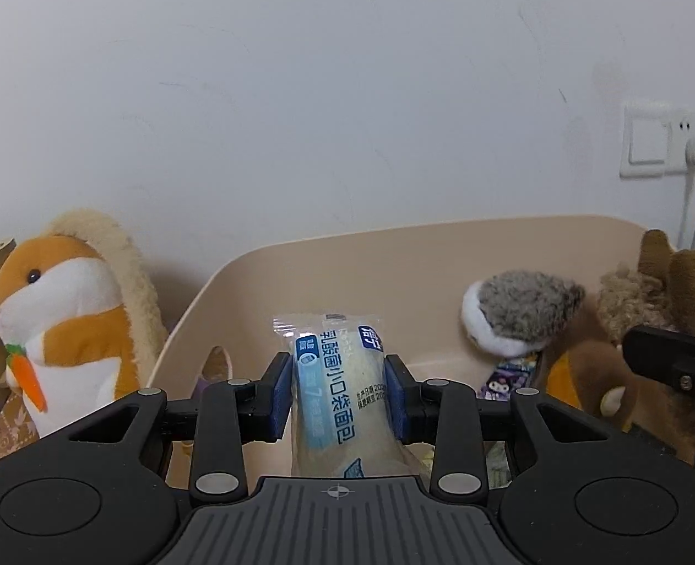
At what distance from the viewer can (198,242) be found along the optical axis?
1.228 feet

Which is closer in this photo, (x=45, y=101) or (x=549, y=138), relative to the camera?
(x=45, y=101)

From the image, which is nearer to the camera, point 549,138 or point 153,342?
point 153,342

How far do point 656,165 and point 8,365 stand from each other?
67.3 centimetres

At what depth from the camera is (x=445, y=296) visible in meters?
0.290

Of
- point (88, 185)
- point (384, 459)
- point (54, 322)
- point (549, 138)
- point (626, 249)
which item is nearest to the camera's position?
point (384, 459)

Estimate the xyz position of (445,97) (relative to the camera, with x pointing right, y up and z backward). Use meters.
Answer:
(0.089, 0.164, -0.333)

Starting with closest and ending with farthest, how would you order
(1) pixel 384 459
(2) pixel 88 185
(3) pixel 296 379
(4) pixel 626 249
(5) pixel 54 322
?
(1) pixel 384 459
(3) pixel 296 379
(5) pixel 54 322
(4) pixel 626 249
(2) pixel 88 185

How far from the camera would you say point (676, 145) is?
375 millimetres

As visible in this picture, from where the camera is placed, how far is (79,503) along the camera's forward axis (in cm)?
4.9

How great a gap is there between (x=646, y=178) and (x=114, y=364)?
1.883ft

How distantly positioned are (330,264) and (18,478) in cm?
24.1

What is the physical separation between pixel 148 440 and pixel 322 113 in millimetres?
310

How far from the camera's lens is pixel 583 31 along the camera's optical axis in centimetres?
30.6

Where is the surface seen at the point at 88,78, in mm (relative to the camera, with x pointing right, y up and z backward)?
(-228, 177, -276)

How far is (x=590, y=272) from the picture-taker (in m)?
0.266

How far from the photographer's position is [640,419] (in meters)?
0.174

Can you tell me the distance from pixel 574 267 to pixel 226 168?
0.296 m

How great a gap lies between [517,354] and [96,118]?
389mm

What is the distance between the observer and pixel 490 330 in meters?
0.248

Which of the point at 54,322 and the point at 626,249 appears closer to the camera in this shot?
the point at 54,322

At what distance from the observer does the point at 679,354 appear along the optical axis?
91mm

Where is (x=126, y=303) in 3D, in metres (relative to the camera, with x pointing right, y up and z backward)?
(-0.139, -0.015, -0.234)
